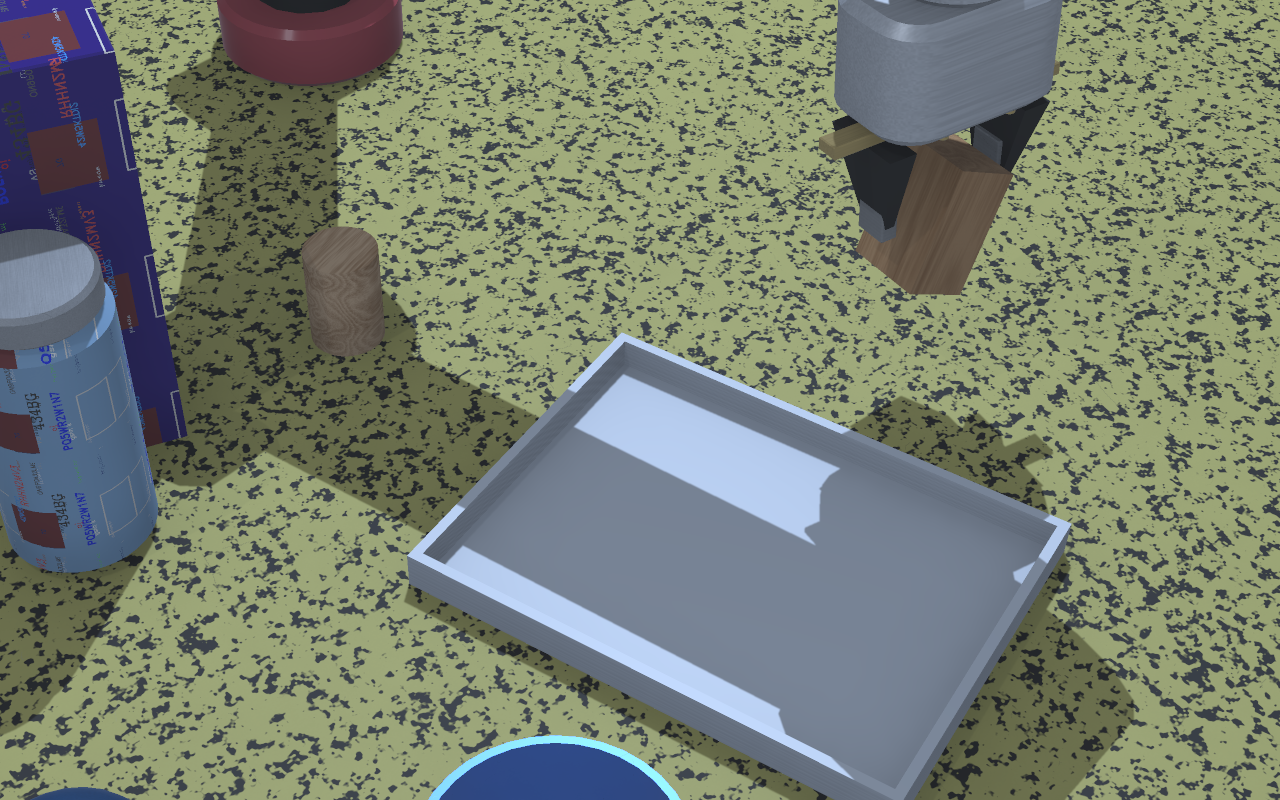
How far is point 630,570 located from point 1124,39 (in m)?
0.505

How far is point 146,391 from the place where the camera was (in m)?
0.786

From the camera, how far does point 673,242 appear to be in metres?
0.923

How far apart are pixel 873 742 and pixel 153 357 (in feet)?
1.096

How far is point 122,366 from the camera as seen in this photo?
0.708 meters

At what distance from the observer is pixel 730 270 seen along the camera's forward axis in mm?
908

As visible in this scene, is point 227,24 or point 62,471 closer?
point 62,471

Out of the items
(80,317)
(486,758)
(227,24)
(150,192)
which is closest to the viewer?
(486,758)

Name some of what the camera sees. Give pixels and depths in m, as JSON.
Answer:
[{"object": "cylinder", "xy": [344, 290], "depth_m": 0.828}, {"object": "tray", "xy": [747, 569], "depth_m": 0.762}]

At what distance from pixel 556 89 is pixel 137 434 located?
371 mm

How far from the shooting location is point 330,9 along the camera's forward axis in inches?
39.59

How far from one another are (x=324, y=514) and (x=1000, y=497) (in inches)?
11.13

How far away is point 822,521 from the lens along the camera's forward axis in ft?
2.569

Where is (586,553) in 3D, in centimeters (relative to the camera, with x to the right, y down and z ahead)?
(-2.2, 6.3, 76.6)

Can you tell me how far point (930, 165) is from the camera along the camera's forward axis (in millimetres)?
772

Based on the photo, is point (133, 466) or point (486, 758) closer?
point (486, 758)

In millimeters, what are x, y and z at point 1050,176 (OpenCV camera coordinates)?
(214, -117, 973)

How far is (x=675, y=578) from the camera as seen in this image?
75.7cm
